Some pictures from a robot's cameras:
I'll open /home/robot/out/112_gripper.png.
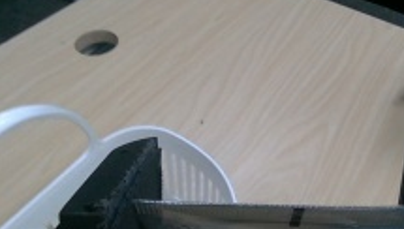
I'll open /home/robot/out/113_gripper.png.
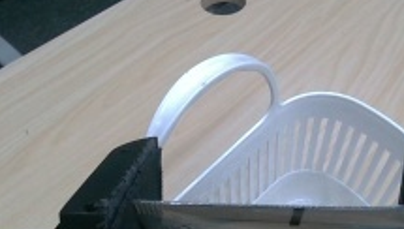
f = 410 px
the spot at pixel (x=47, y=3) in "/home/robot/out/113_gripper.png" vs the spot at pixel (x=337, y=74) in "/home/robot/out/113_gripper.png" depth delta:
128.3 cm
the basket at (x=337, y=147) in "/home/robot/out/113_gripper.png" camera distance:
24.0 cm
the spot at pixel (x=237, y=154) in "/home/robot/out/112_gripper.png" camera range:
37.9 cm
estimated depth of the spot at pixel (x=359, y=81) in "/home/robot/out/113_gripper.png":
36.2 cm
